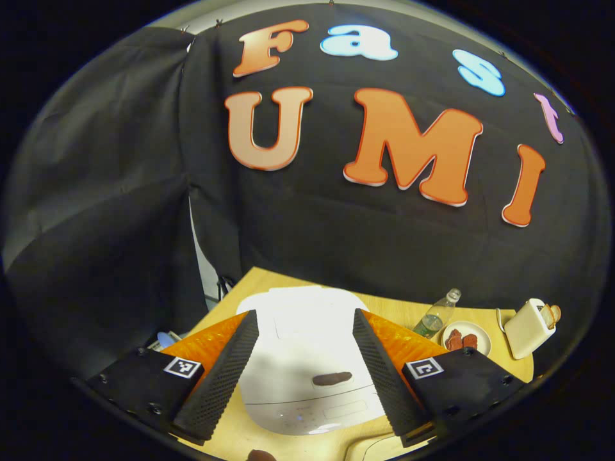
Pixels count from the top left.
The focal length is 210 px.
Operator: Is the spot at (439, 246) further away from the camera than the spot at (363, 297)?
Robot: No.
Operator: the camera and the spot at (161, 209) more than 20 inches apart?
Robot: Yes.
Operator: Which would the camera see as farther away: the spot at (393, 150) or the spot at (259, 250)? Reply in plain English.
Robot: The spot at (259, 250), I'd say.
